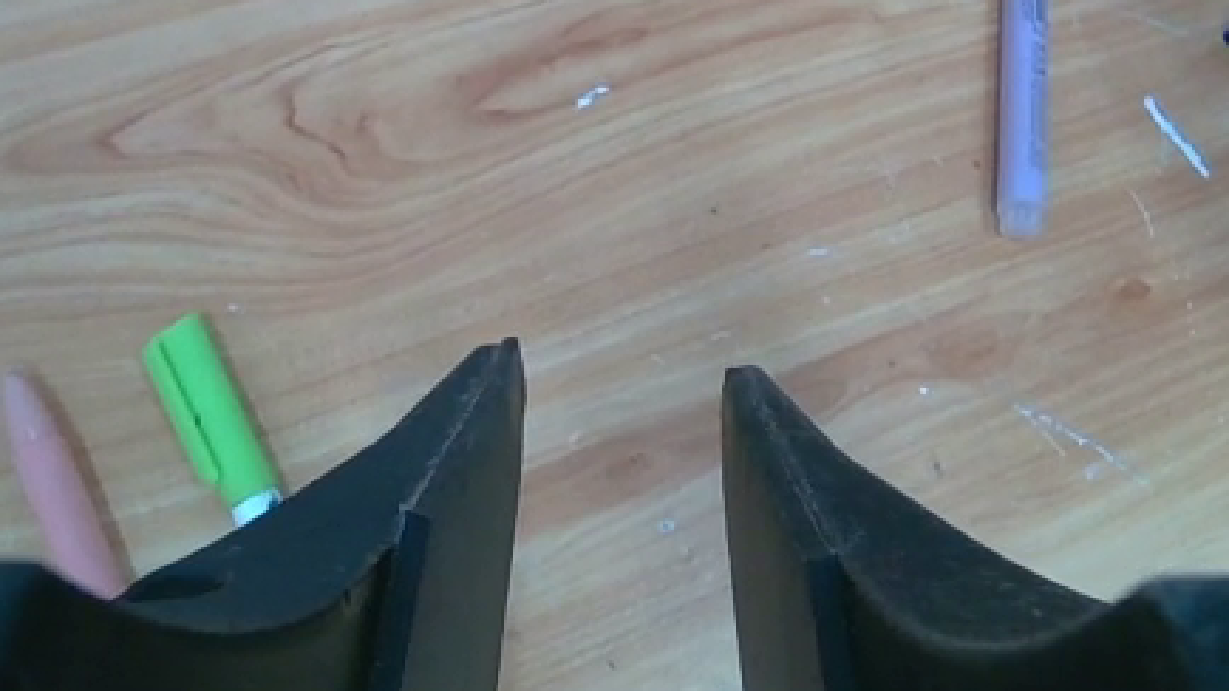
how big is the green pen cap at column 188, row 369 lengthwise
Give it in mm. 38 mm.
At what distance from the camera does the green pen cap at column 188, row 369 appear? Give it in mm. 225 mm.
